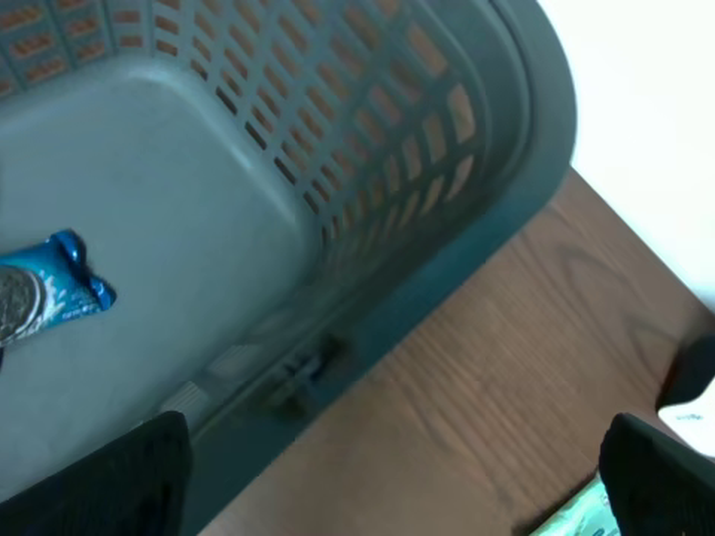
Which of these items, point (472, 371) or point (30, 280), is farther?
point (472, 371)

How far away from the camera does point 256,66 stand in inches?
13.10

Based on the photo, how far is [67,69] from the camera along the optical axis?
1.199 feet

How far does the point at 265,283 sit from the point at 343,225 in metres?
0.07

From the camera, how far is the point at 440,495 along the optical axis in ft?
1.35

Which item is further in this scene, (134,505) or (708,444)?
(708,444)

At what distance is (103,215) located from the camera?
1.172 ft

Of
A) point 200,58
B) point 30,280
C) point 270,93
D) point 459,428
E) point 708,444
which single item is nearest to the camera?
point 30,280

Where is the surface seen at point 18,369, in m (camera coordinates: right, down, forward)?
(-0.214, 0.065, 0.320)

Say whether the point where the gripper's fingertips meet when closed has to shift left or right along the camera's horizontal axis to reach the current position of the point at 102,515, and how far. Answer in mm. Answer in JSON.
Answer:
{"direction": "left", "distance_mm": 44}

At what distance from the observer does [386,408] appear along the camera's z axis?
1.370ft

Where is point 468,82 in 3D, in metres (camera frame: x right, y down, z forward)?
(0.050, -0.082, 0.211)

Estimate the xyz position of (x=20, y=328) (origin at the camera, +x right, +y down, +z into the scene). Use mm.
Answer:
(-194, 35, 292)

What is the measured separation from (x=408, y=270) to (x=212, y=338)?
239mm

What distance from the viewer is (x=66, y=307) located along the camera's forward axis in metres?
0.32

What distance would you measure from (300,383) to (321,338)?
14 millimetres

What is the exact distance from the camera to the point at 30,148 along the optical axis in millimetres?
354

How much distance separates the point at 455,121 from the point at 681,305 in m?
0.48

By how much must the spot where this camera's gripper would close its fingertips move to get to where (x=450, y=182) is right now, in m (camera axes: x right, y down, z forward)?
(0.038, -0.074, 0.131)

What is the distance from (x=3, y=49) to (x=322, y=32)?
0.687 feet

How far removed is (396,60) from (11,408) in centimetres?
31.1

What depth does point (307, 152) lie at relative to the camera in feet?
1.14

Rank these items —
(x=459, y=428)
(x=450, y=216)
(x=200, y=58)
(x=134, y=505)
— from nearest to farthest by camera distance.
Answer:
1. (x=134, y=505)
2. (x=450, y=216)
3. (x=200, y=58)
4. (x=459, y=428)

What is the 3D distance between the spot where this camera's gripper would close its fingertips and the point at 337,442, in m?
0.32

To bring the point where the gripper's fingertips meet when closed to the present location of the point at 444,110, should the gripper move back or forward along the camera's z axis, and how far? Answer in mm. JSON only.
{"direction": "forward", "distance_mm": 135}

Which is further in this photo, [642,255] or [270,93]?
[642,255]

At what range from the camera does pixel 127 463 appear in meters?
0.08
